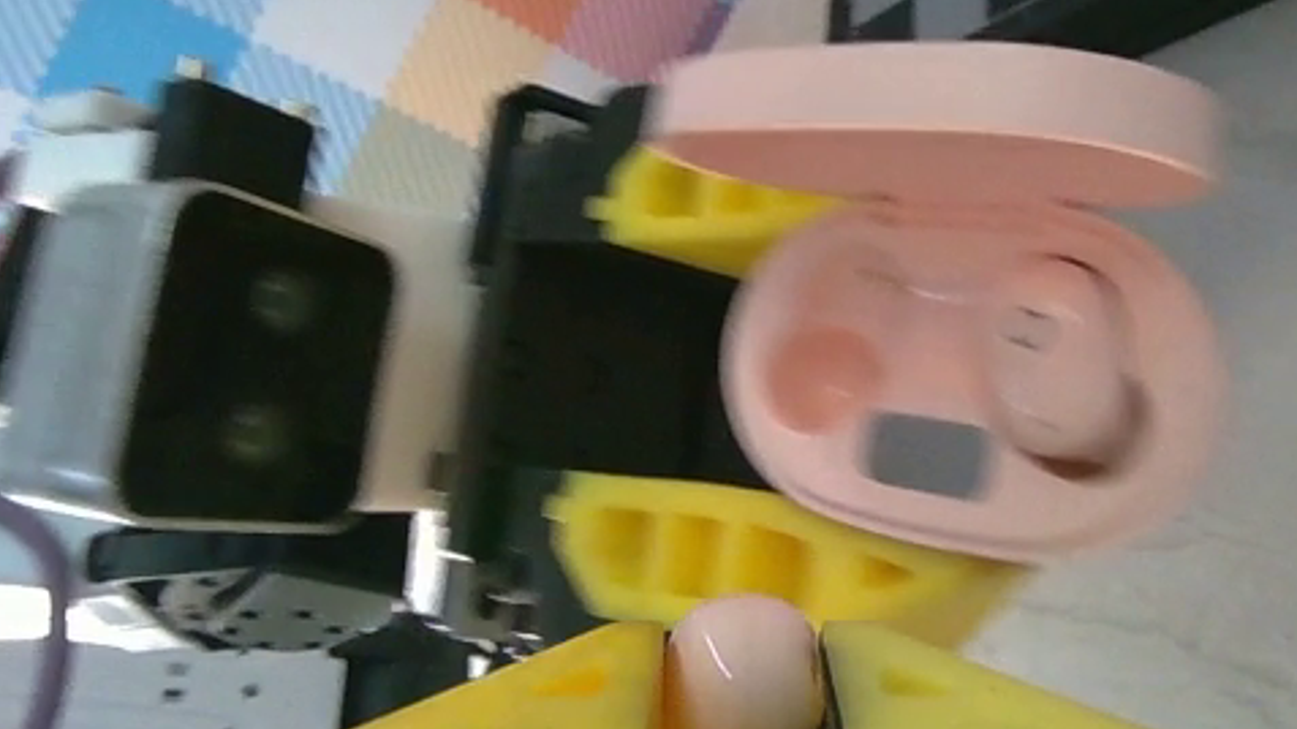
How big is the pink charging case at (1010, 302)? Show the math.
Real size ≈ 5.7 cm
Edges: (734, 305), (1196, 300)
Size in the image = √((1196 - 734)² + (305 - 300)²) = 462 px
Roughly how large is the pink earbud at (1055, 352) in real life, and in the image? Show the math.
Real size ≈ 2.1 cm
Edges: (1043, 260), (1070, 460)
Size in the image = √((1070 - 1043)² + (460 - 260)²) = 202 px
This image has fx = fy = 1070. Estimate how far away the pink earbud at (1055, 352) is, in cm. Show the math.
Distance from the camera = focal length × real size / size in the image = 1070 × 2.1 / 202 = 11.1 cm
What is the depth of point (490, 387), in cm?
17.1
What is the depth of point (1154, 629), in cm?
35.4
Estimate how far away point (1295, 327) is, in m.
0.35
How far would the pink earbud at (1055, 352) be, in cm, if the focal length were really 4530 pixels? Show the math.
Distance from the camera = focal length × real size / size in the image = 4530 × 2.1 / 202 = 47.1 cm
